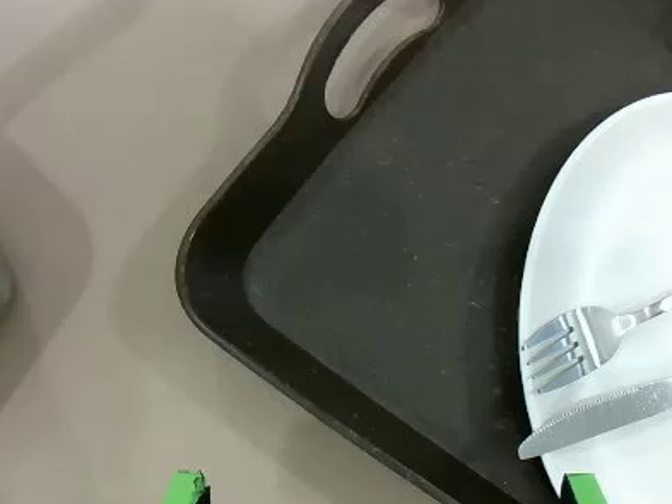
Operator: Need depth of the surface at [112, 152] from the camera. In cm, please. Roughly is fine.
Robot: 26 centimeters
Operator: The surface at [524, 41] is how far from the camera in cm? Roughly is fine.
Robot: 29 centimeters
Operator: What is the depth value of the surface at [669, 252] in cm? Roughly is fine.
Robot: 27 centimeters
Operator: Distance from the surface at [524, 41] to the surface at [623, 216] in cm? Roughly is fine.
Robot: 10 centimeters
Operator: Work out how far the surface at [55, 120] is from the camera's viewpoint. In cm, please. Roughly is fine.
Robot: 26 centimeters
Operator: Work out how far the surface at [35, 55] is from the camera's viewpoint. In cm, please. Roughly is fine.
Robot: 26 centimeters
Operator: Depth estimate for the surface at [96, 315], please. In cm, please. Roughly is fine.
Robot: 24 centimeters
